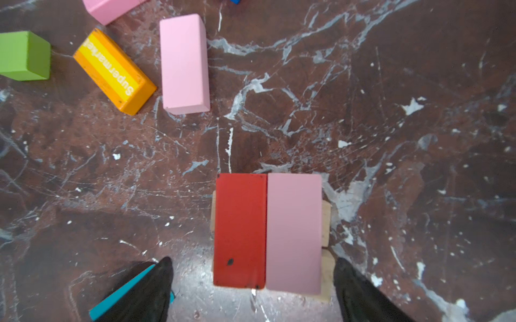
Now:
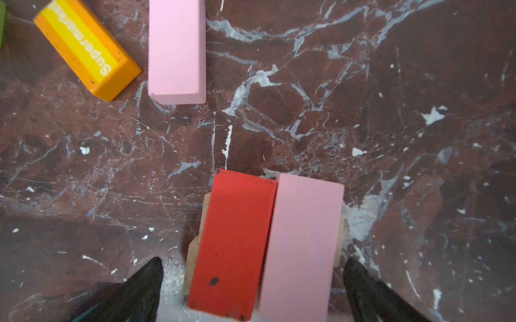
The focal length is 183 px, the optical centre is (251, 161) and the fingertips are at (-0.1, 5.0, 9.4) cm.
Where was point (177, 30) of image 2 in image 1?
[183, 53]
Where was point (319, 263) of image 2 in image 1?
[309, 243]
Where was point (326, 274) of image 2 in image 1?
[316, 252]
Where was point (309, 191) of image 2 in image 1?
[293, 185]
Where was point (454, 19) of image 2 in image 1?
[430, 15]
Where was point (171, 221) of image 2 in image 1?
[187, 210]
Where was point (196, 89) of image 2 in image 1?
[201, 100]
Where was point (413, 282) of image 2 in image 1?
[397, 257]
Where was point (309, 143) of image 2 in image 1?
[299, 139]
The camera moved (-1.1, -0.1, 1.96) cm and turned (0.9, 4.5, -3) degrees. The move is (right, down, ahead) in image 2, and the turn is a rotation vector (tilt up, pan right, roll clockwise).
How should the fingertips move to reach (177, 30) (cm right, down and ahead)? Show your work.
Same point in image 1: (183, 53)
Lens distortion: small
Corrected for the turn = (183, 53) rotated by (-0.9, -4.5, 3) degrees = (173, 50)
Disparity in y = 50 − 30 = 20 px
Pixels from centre = 50 − 161 = -111 px
Depth = (focal length × move down − pixels from centre × move ahead) / disparity = (183 × (-0.1) − (-111) × 1.96) / 20 = (-18.3 − (-217.56)) / 20 = 199.26 / 20 = 10.0 cm
Right of the camera ≈ -4.1 cm
Down from the camera ≈ -6.8 cm
Offset = (right, down, depth) − fingertips = (-4.1, -6.8, 10.0) − (-0.1, 5.0, 9.4) = (-4.0, -11.8, 0.6) cm
Between the fingers? no
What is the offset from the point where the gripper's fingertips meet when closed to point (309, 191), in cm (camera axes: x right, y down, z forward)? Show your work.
Same point in image 1: (293, 185)
Lens distortion: small
Corrected for the turn = (293, 185) rotated by (-0.9, -4.5, 3) degrees = (277, 189)
Disparity in x = 277 − 309 = -32 px
Pixels from centre = 277 − 251 = 26 px
Depth = (focal length × move right − pixels from centre × move ahead) / disparity = (183 × (-1.1) − 26 × 1.96) / (-32) = (-201.3 − 50.96) / (-32) = -252.26 / (-32) = 7.9 cm
Right of the camera = (x − centre x) × depth / focal length = (309 − 251) × 7.9 / 183 = 2.5 cm
Down from the camera = (y − centre y) × depth / focal length = (191 − 161) × 7.9 / 183 = 1.3 cm
Offset = (right, down, depth) − fingertips = (2.5, 1.3, 7.9) − (-0.1, 5.0, 9.4) = (2.6, -3.7, -1.5) cm
Between the fingers? no
